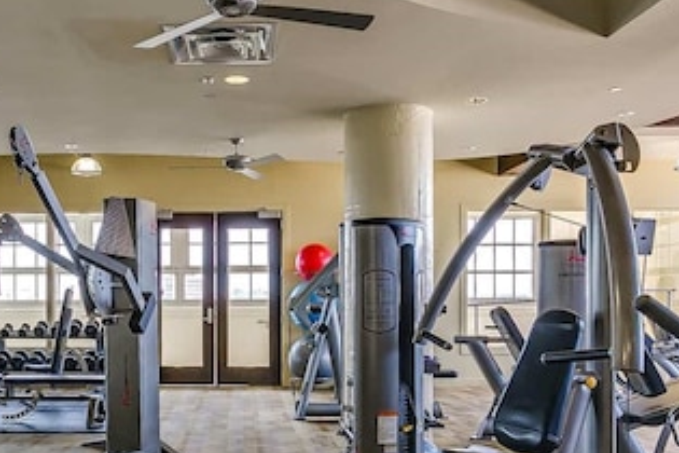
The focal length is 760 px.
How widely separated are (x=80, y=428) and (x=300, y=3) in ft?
14.2

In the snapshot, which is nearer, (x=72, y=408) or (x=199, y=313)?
(x=72, y=408)

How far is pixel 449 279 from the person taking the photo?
12.3 feet

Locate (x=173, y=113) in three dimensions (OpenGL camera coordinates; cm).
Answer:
(-149, 100, -679)

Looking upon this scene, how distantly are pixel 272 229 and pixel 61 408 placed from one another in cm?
404

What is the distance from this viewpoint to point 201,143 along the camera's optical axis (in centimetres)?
816

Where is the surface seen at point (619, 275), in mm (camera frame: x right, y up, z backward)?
(998, -185, -2900)

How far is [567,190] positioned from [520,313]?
1851 mm

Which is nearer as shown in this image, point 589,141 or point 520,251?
point 589,141

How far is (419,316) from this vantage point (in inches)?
161

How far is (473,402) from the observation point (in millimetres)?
9273

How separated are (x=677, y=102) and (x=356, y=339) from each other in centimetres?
444

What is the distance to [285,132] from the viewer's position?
773cm

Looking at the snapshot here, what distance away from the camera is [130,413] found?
4.87 meters

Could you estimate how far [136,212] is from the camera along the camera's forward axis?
5074mm

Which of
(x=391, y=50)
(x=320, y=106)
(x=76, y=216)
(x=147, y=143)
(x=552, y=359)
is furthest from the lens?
(x=76, y=216)

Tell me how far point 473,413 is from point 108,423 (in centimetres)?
461

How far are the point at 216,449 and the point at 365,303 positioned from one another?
8.66ft

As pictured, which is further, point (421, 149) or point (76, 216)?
point (76, 216)

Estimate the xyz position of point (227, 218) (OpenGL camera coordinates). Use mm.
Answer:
(-1598, 99, -10722)

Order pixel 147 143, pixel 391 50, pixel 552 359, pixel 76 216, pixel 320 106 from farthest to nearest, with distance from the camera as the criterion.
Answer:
pixel 76 216
pixel 147 143
pixel 320 106
pixel 391 50
pixel 552 359

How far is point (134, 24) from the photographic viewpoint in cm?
464

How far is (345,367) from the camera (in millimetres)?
6940
